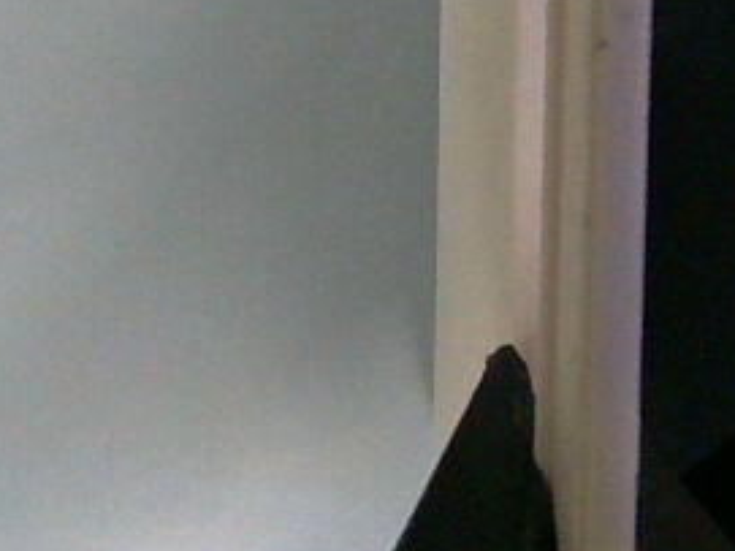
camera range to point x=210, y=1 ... 10.8 inches.
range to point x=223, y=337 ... 11.1 inches.
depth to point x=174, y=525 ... 11.3 inches.
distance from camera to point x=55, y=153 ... 11.0 inches.
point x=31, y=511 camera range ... 11.3 inches.
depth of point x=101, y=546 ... 11.3 inches.
